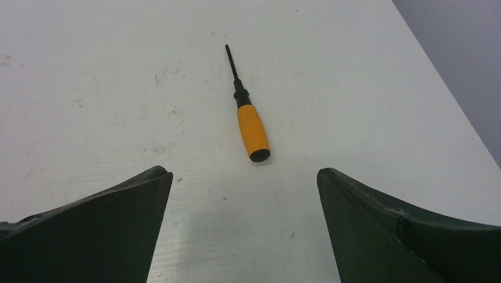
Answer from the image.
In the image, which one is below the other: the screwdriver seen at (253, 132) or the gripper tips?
the gripper tips
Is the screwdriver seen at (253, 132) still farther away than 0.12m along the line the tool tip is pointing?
no
